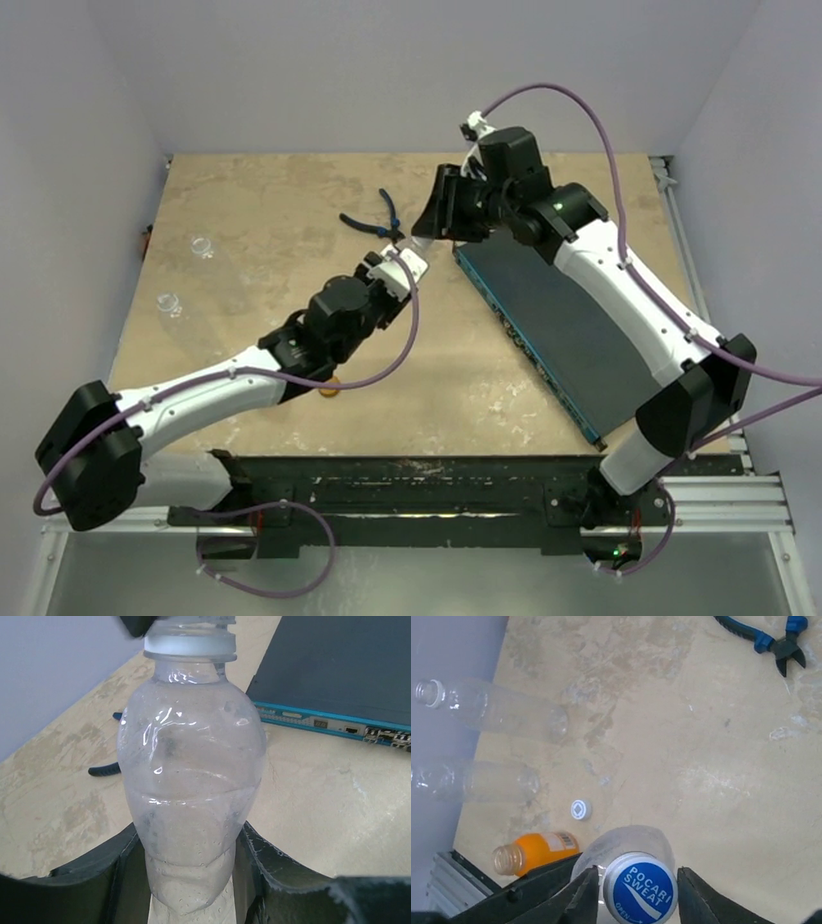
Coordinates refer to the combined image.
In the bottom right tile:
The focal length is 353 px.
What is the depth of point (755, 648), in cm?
38.7
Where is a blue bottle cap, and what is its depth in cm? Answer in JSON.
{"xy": [640, 894], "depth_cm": 13.6}
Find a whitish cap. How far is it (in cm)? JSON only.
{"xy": [581, 808], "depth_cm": 51.8}
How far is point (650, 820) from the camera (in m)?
0.47
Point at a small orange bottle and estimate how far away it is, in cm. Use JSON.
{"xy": [537, 850], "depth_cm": 46.9}
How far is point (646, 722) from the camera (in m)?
0.48
